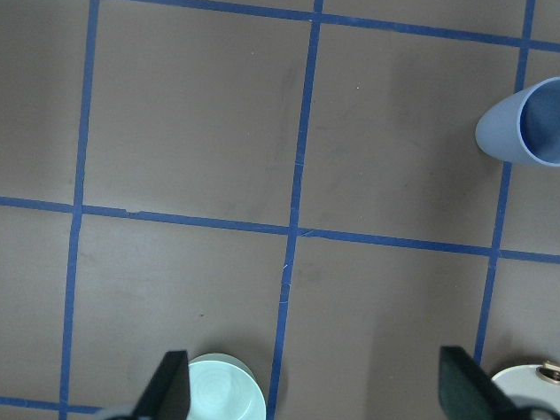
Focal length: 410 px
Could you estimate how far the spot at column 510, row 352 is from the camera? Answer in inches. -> about 19.4 inches
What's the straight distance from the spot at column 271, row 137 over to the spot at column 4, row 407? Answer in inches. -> about 17.8 inches
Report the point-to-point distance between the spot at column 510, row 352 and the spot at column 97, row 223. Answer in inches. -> about 20.1 inches
